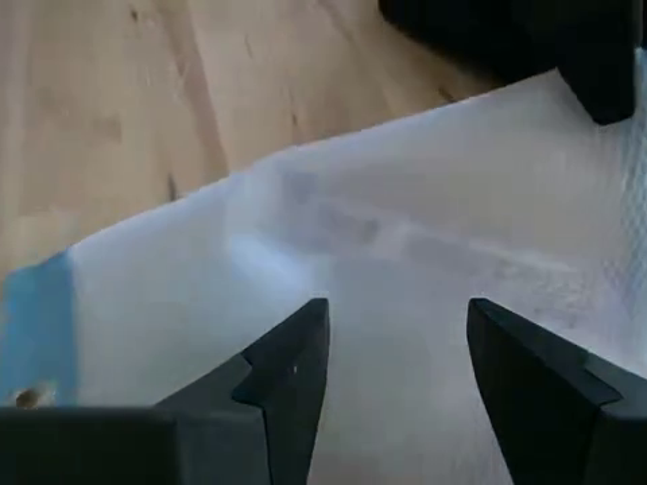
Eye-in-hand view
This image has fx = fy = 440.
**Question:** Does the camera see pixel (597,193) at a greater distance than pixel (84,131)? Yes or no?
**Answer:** no

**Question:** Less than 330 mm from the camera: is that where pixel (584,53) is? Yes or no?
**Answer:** yes

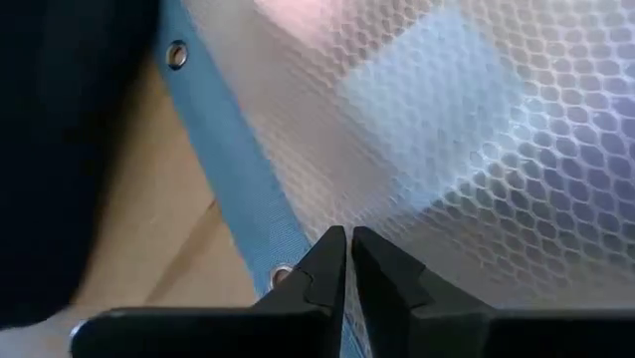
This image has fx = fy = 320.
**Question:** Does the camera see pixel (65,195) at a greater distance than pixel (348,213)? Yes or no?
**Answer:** yes

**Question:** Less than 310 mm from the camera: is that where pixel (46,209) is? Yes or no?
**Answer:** yes

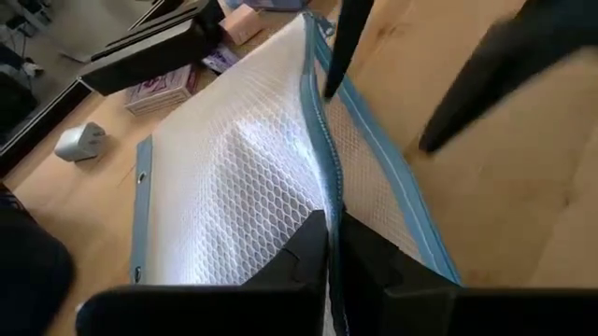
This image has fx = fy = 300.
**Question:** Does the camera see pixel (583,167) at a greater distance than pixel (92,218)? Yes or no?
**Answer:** no

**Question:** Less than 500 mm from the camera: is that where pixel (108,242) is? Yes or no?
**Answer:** yes

